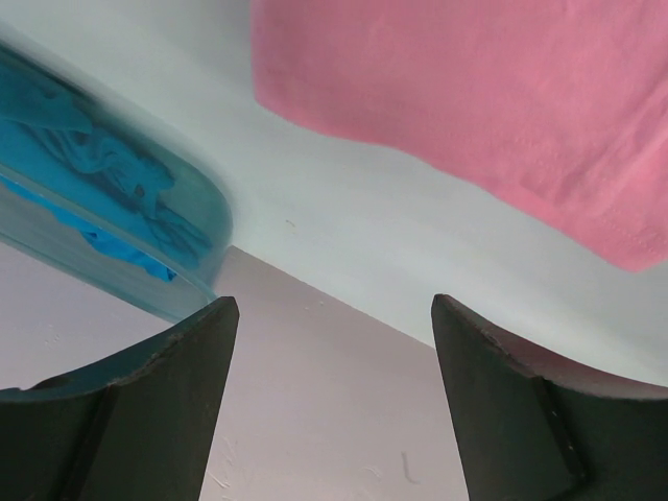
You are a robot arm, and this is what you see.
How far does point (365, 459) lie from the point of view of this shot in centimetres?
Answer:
45.5 centimeters
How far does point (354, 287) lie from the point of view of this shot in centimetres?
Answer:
36.7 centimeters
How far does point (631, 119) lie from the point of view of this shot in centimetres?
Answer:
13.1 centimeters
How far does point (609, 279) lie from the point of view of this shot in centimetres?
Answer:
21.7 centimeters
